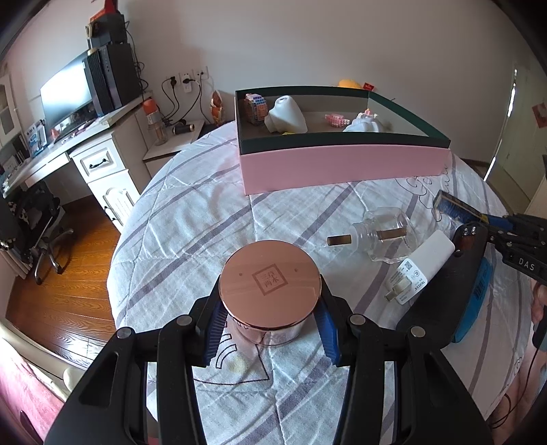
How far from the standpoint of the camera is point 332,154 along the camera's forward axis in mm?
191

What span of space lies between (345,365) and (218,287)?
0.227 feet

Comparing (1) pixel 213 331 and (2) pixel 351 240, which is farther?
(2) pixel 351 240

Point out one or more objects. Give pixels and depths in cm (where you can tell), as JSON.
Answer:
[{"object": "pink box", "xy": [342, 168], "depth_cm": 20.4}, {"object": "glass bottle", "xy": [386, 236]}]

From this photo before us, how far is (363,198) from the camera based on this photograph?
0.20m

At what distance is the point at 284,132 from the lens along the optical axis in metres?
0.28

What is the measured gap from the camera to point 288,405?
8.7 cm

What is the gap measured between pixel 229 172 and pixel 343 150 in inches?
5.09

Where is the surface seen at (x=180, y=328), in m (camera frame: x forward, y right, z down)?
(0.070, -0.034, 0.040)

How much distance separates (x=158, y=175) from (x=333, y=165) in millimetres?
223

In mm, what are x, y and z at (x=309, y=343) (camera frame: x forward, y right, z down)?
(112, 25, 72)

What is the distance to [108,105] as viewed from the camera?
2.257ft

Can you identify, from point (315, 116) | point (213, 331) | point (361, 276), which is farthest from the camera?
point (315, 116)

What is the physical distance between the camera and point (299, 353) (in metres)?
0.11

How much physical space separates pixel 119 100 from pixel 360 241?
1146mm

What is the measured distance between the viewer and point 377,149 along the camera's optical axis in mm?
191

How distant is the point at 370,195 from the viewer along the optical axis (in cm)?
20.2

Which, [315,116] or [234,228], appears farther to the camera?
[315,116]
